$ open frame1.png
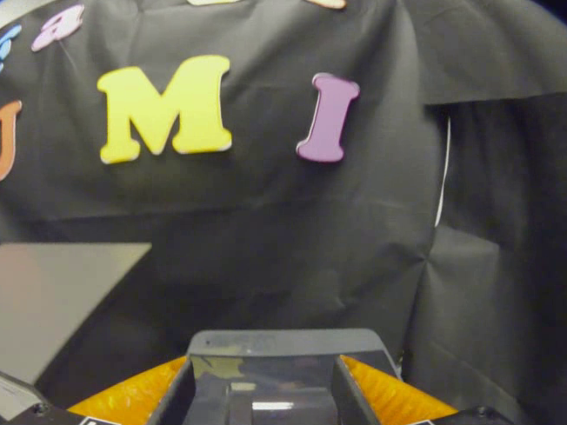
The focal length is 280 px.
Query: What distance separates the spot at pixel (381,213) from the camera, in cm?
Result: Approximately 78.1 cm.
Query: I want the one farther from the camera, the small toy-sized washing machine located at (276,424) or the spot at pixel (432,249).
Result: The spot at pixel (432,249).
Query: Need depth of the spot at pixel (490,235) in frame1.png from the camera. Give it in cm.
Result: Approximately 57.8 cm.
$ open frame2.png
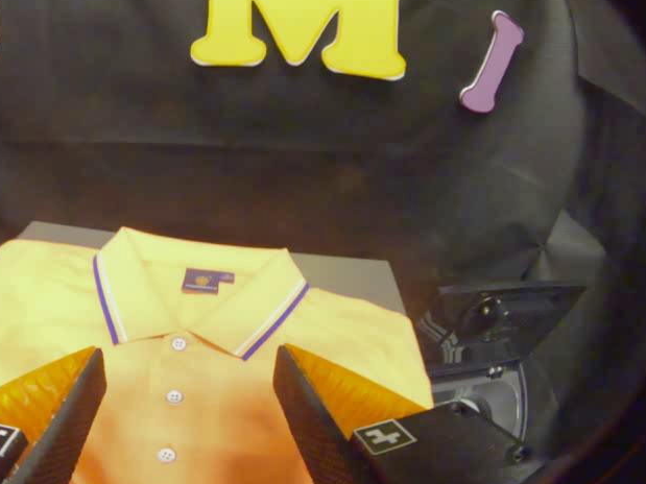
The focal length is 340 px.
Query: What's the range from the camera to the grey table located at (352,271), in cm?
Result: Approximately 31.5 cm.
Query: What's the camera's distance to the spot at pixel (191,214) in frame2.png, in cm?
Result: Approximately 64.3 cm.
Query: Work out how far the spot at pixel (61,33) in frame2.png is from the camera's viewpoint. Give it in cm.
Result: Approximately 30.3 cm.
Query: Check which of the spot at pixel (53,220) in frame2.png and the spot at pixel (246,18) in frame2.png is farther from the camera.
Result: The spot at pixel (53,220) in frame2.png.
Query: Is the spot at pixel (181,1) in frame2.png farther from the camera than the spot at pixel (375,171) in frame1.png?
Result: No.
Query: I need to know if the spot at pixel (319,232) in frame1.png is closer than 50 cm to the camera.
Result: No.
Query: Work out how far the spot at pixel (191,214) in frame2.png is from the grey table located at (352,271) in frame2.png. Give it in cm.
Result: Approximately 45.0 cm.
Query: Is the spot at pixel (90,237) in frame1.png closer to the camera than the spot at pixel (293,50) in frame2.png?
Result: No.
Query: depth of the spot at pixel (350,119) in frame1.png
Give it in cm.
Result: Approximately 74.6 cm.
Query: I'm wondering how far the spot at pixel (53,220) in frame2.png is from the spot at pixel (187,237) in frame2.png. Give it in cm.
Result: Approximately 31.2 cm.
